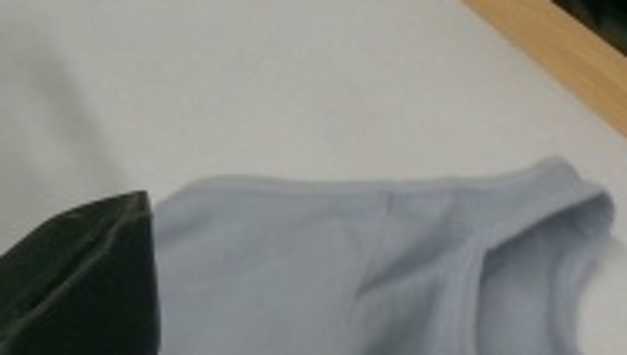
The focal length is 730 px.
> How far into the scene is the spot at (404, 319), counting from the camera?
The depth is 0.284 meters.
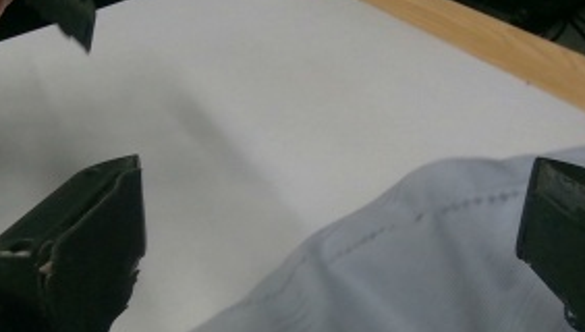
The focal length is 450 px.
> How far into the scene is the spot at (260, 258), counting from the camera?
The depth is 0.260 meters.
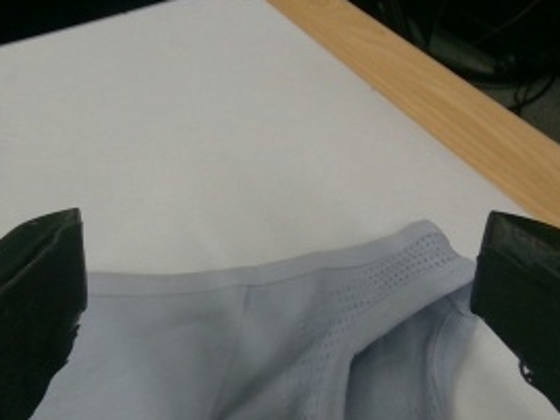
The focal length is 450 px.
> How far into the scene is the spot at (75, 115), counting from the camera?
The depth is 0.308 meters.
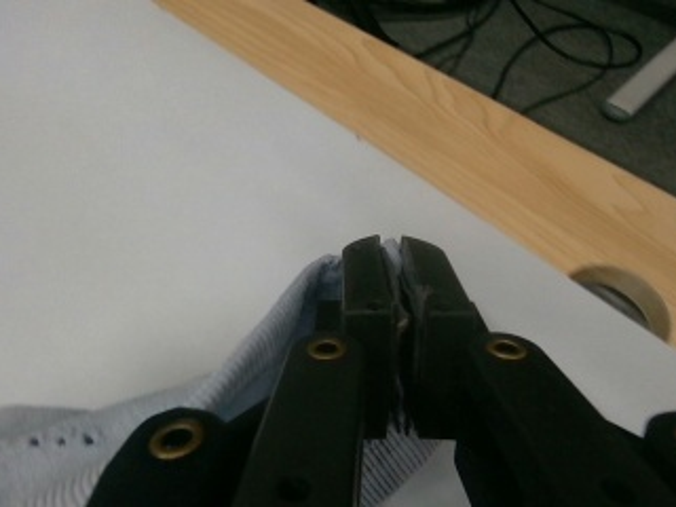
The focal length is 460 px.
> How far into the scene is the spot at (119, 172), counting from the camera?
The depth is 0.251 meters.
